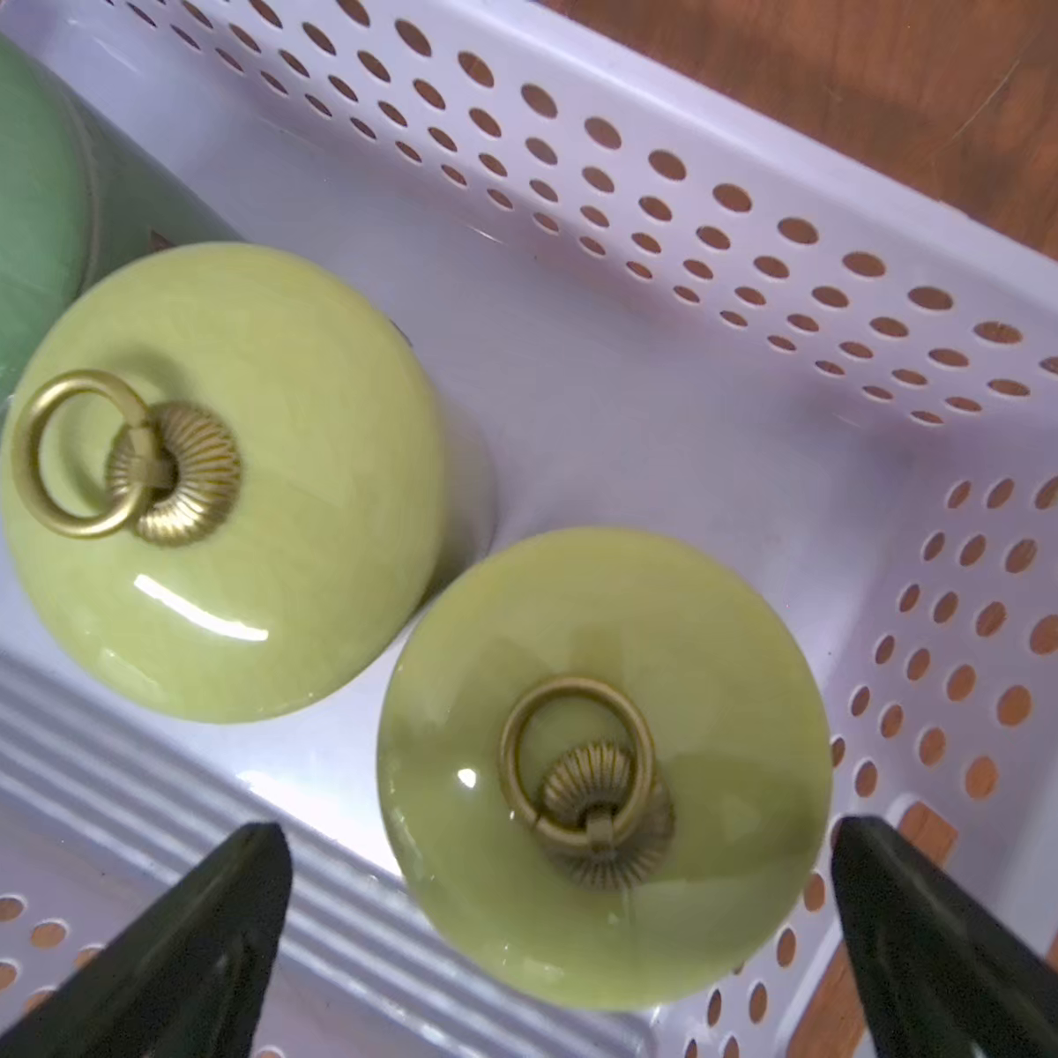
- How far is the tea canister from where the picture was taken?
- 9.9 centimeters
- How wide do my fingers need to spread to hold the tea canister?
- 7.8 centimeters
